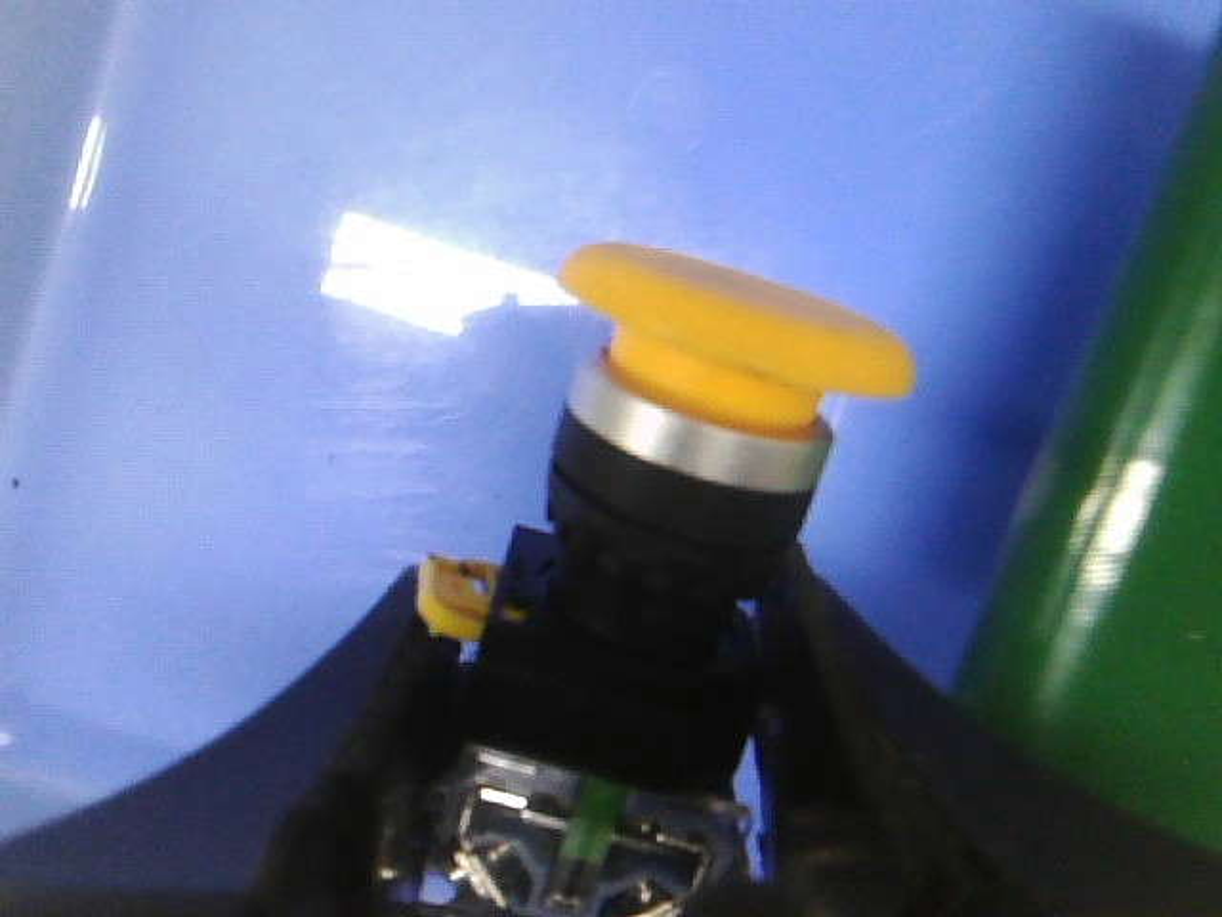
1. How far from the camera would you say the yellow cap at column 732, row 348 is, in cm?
It's about 9.6 cm away.
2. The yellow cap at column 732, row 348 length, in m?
Somewhere around 0.034 m.
